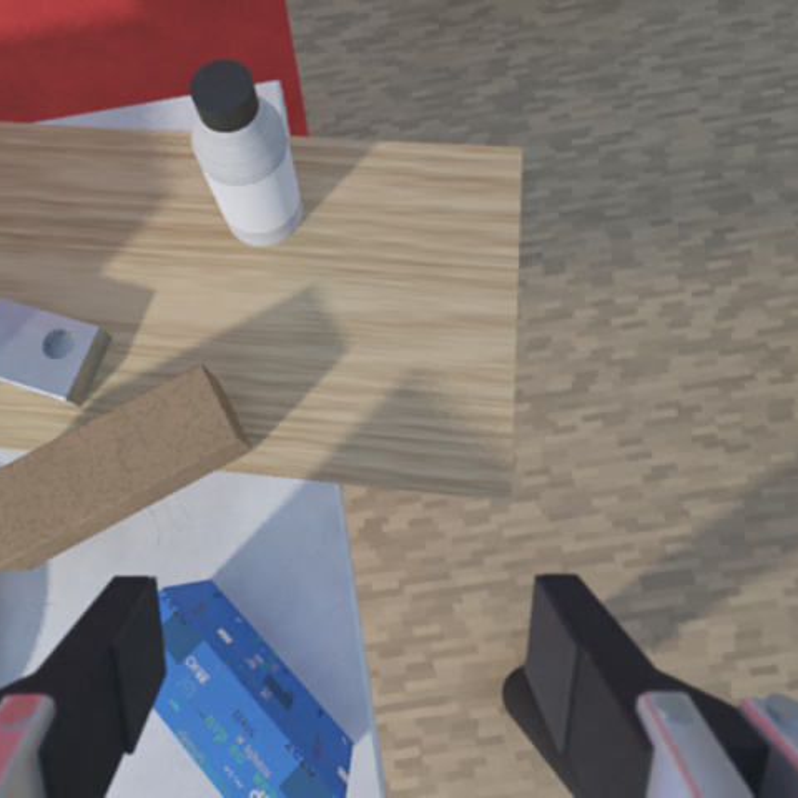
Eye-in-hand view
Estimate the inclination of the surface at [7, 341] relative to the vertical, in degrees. 90°
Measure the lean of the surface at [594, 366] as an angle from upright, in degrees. 90°
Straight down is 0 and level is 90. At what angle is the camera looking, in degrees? 15°
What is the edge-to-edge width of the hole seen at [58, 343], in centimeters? 1.9cm
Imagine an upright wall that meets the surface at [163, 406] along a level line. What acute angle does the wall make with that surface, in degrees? 90°
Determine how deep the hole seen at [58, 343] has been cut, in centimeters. 0.8cm
